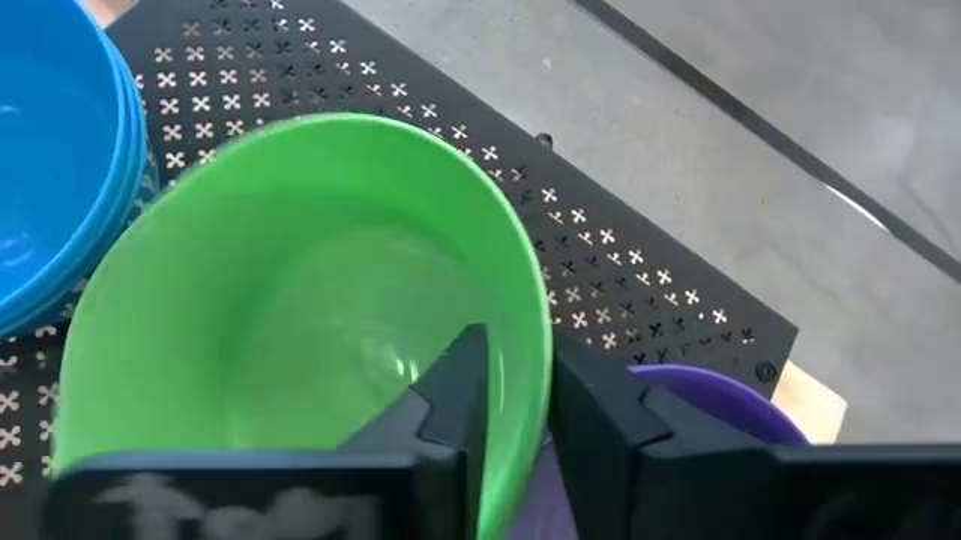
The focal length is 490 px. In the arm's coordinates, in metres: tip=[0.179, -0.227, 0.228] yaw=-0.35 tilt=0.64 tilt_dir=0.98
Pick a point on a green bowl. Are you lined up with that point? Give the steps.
Green bowl: at (301, 300)
Spot straight below the gripper: (524, 350)
Offset right in the picture ≈ -0.056 m
Offset up in the picture ≈ 0.016 m
Picture right, in the arm's axes = (cos(yaw), sin(yaw)) = (cos(-0.35), sin(-0.35)) = (0.939, -0.343)
Picture up, in the arm's axes = (-sin(yaw), cos(yaw)) = (0.343, 0.939)
Move = offset right * picture right + offset up * picture up = -0.056 * (0.939, -0.343) + 0.016 * (0.343, 0.939) = (-0.047, 0.034) m
Goal = tip + move = (0.179, -0.227) + (-0.047, 0.034) = (0.132, -0.193) m
Distance to move = sqrt((-0.047)^2 + 0.034^2) = 0.058 m
Lined up (within 0.02 m)? 0.058 >= 0.02, so no
